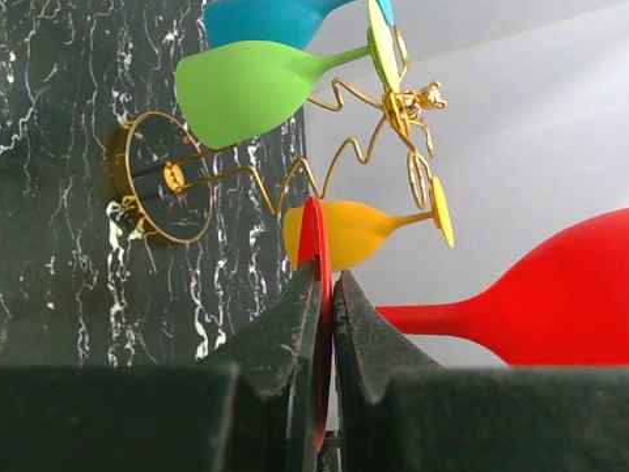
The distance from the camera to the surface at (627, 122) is 877 mm.
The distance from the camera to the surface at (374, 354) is 83 mm.
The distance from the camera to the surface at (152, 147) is 569 mm.
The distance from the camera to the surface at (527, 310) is 150 mm.
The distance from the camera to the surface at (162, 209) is 567 mm.
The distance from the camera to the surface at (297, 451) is 62 mm.
